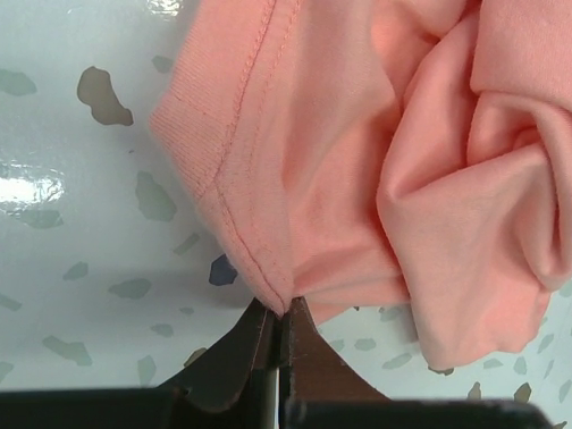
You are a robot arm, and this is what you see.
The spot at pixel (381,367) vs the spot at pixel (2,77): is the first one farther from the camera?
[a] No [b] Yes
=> [b]
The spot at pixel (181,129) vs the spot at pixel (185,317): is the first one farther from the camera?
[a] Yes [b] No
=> [b]
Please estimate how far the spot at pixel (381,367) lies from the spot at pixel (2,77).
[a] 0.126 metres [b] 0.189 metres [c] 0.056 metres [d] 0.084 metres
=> [b]
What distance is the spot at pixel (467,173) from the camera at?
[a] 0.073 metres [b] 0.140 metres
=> [b]
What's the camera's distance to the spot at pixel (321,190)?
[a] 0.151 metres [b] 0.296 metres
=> [a]
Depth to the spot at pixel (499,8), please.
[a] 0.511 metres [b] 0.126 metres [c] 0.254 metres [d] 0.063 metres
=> [b]
